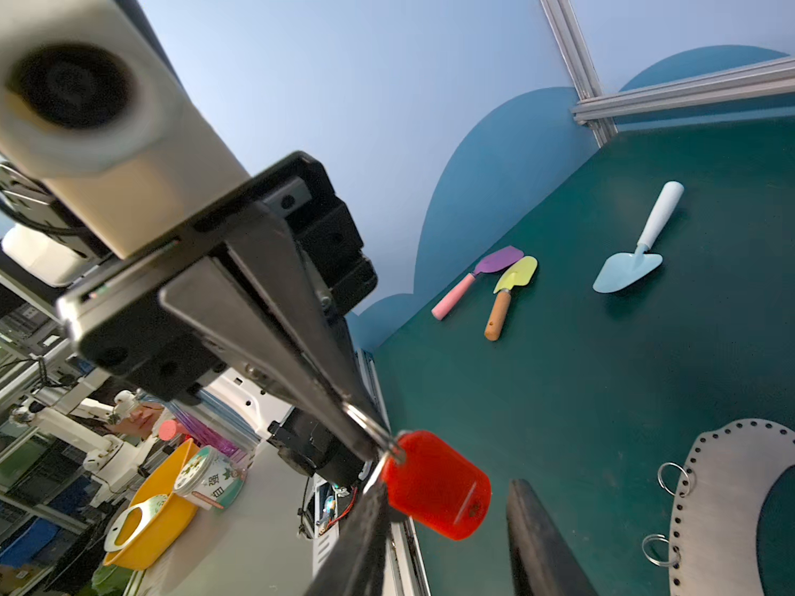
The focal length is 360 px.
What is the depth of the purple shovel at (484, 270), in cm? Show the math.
True size: about 20.1 cm
Opposite edges: (431, 312), (515, 247)
Apparent size = sqrt((515 - 431)^2 + (312 - 247)^2) = 106 px
Depth = focal length * true size / apparent size = 360 * 20.1 / 106 = 68.3 cm
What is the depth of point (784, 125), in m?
0.50
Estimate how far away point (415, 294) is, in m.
0.81
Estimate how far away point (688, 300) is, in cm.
40.2
